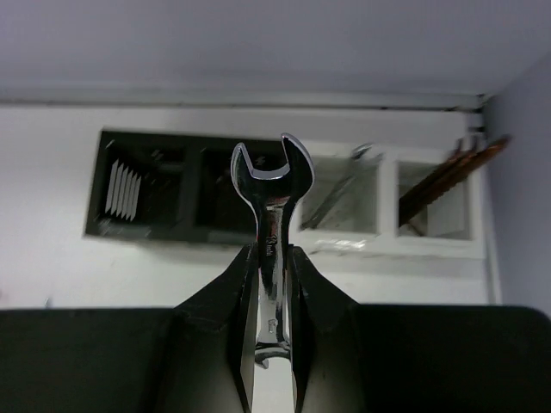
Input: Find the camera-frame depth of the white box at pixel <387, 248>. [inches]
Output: 12.6 inches
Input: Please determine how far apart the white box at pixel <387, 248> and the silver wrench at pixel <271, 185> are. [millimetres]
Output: 229 millimetres
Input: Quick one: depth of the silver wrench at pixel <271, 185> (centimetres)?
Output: 12.3 centimetres
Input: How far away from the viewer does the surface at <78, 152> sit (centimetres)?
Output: 46.2 centimetres
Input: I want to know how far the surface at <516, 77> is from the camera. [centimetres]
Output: 44.7 centimetres
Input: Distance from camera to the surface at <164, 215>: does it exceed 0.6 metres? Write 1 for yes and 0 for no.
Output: 0
